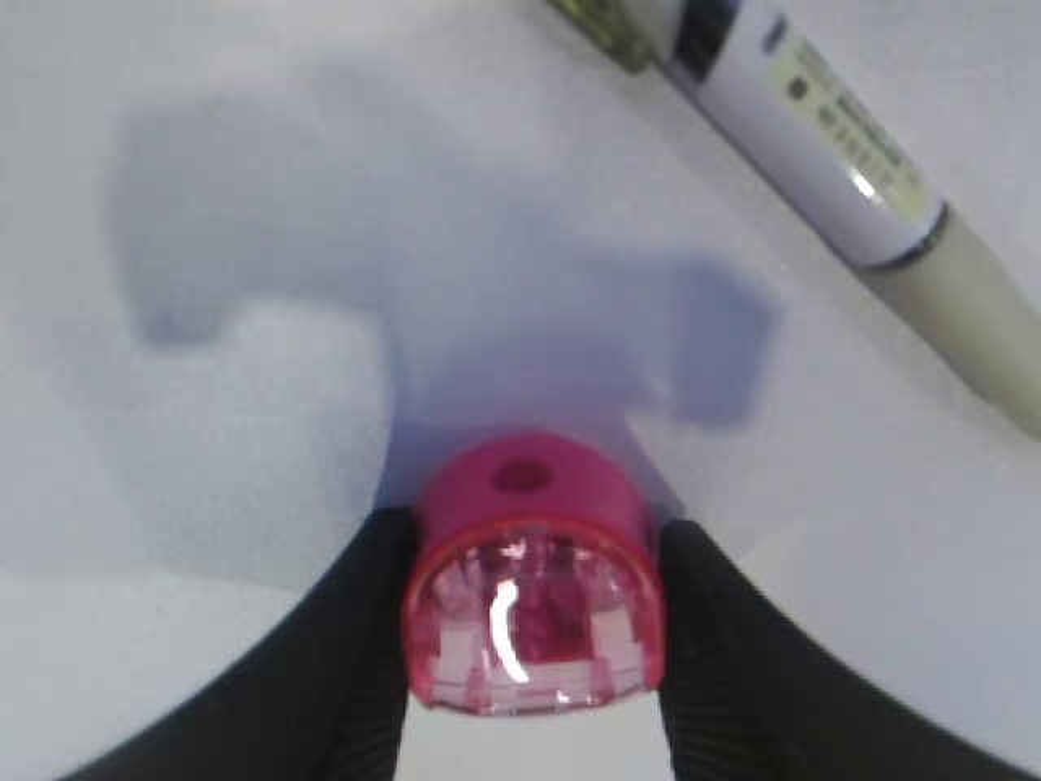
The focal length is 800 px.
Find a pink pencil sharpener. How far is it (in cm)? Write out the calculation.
Pixel: (537, 602)
Edges: (526, 435), (537, 711)
Size in the image = sqrt((537 - 526)^2 + (711 - 435)^2) = 276 px
Real size ≈ 3.6 cm
Distance = focal length * real size / size in the image = 800 * 3.6 / 276 = 10.4 cm
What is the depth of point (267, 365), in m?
0.104
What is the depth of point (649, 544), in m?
0.110
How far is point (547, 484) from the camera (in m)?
0.102
